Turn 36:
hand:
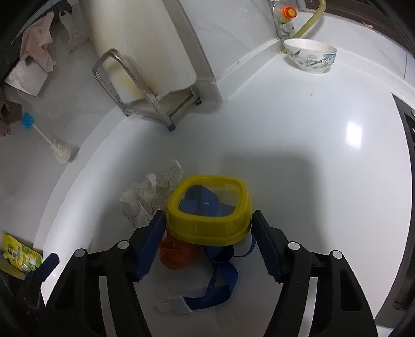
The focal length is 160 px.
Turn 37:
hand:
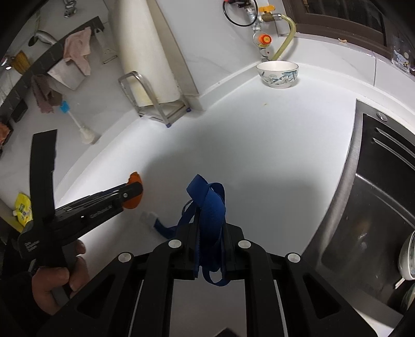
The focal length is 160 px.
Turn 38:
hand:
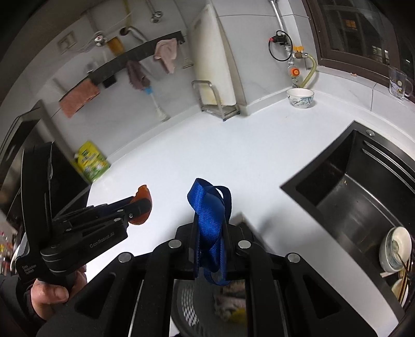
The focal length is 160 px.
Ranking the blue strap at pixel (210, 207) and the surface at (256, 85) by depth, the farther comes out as the surface at (256, 85).
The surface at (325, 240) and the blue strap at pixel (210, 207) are 23.4cm apart.
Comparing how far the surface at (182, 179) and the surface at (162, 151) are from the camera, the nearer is the surface at (182, 179).
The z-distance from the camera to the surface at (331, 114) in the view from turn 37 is 23.9cm.
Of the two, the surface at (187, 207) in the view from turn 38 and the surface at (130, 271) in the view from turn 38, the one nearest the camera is the surface at (130, 271) in the view from turn 38.
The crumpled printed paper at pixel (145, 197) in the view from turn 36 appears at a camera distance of 13.1cm.
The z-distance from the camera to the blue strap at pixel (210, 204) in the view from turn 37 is 9.9cm.
